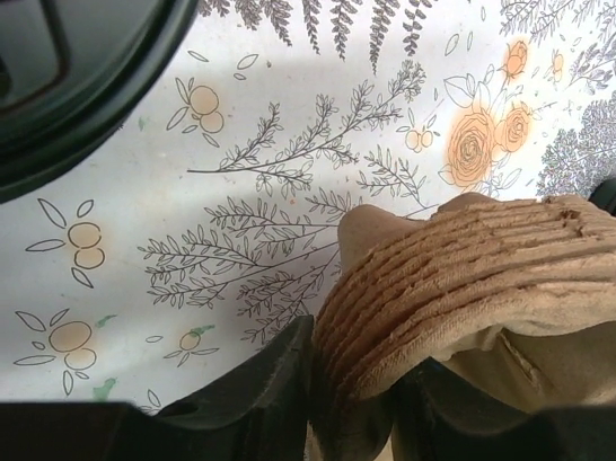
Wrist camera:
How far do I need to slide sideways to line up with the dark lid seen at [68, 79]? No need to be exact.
8 cm left

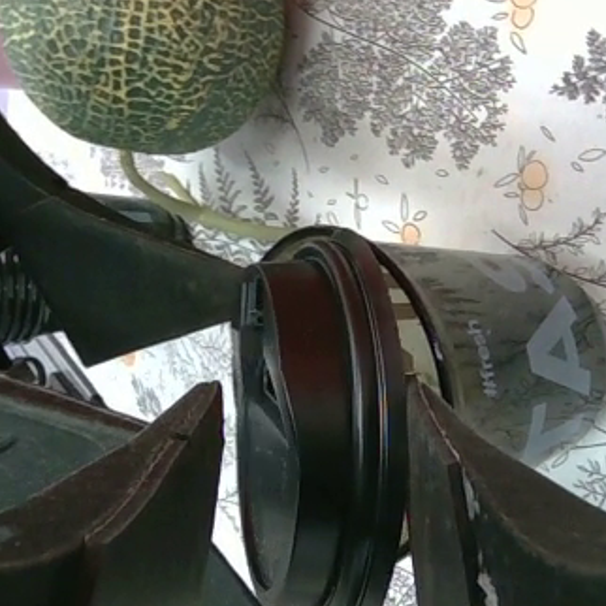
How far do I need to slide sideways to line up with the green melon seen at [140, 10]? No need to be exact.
6 cm left

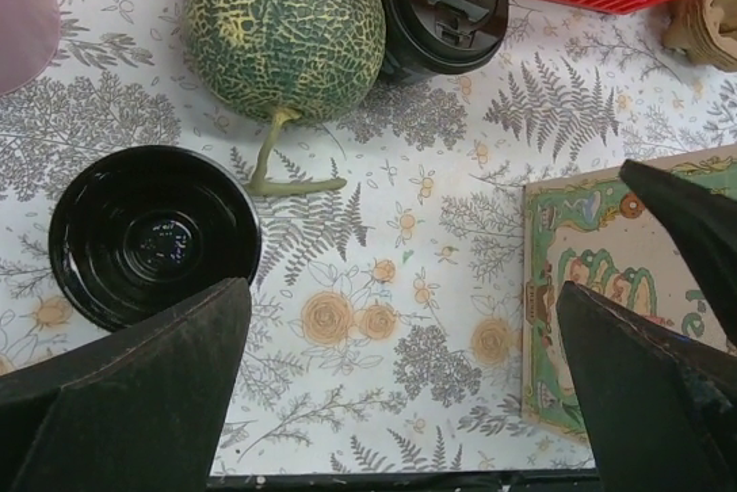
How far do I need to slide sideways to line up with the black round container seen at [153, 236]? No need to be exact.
15 cm left

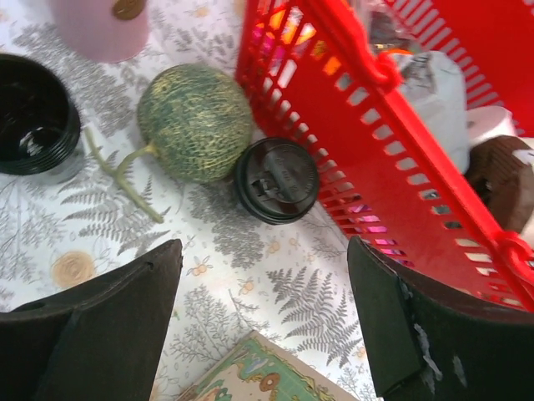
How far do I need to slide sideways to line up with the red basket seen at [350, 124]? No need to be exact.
7 cm right

